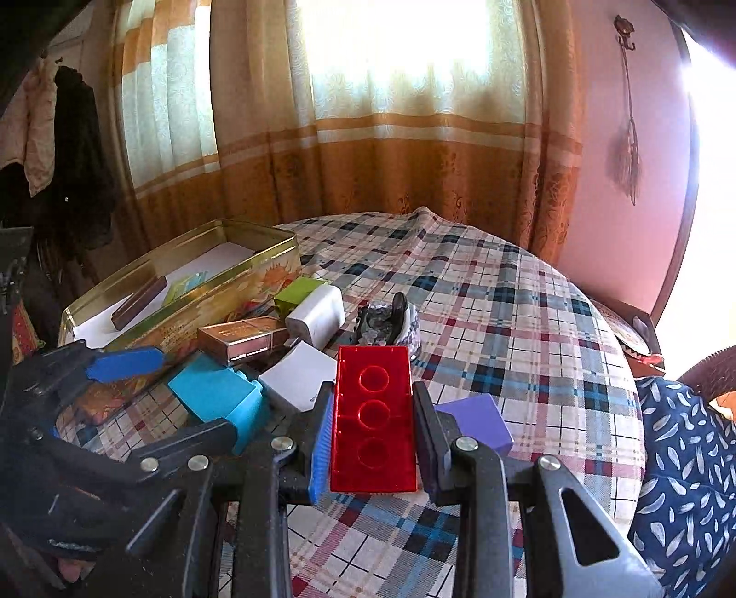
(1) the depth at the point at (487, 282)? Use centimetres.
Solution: about 27 cm
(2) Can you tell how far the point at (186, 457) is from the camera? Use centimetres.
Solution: about 8 cm
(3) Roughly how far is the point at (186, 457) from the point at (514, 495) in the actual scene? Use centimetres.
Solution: about 12 cm
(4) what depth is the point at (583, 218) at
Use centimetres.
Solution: about 58 cm
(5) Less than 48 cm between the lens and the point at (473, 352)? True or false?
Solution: true
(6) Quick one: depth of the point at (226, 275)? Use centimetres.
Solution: about 23 cm
